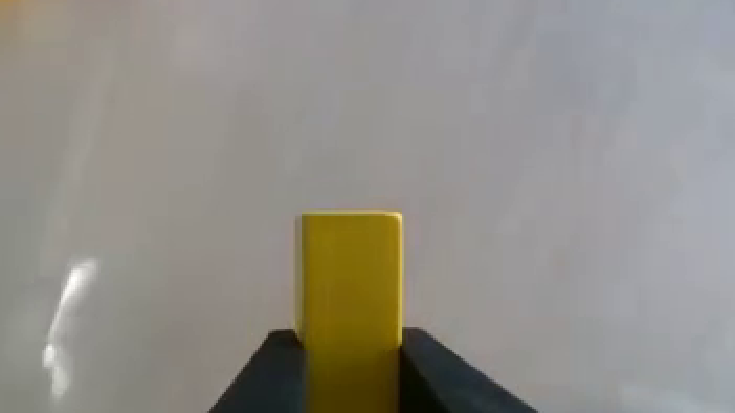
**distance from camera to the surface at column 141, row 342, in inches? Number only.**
6.5

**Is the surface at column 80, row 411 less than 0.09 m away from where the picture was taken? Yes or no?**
No.

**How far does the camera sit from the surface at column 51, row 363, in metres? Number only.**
0.157

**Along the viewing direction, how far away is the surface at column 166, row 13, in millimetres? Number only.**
181

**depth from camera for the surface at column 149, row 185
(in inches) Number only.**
6.8

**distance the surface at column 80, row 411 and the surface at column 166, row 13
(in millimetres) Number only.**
105

